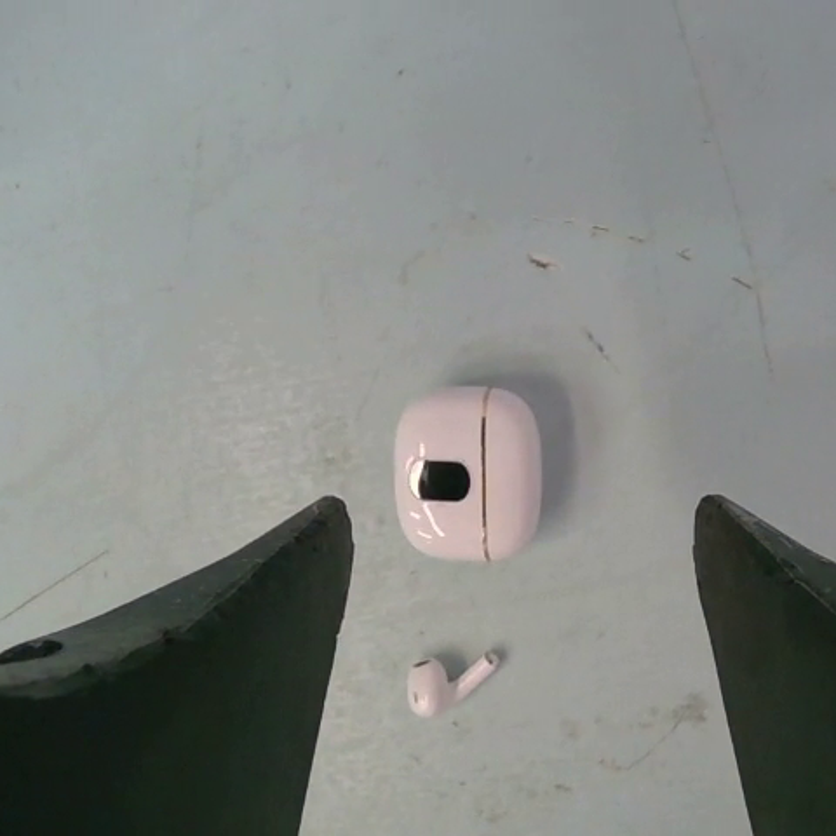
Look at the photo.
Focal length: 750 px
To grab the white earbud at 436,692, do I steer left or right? left
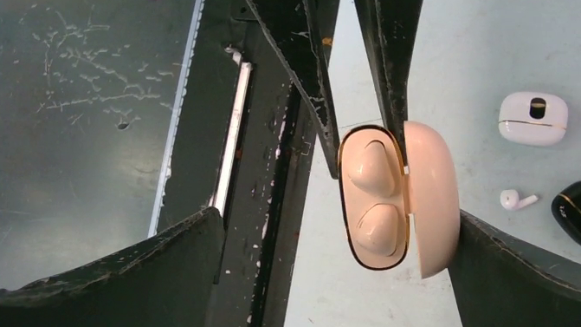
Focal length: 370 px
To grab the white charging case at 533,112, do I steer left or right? right
